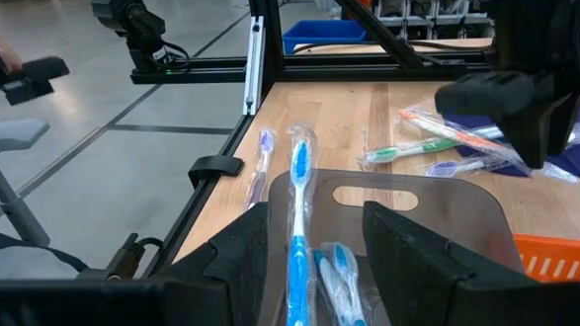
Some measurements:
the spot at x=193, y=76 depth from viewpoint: 57.0 cm
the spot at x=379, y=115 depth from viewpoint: 42.7 cm
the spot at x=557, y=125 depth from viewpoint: 27.0 cm
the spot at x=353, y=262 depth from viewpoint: 23.7 cm
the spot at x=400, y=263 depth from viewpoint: 7.8 cm
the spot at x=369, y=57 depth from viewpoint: 52.6 cm
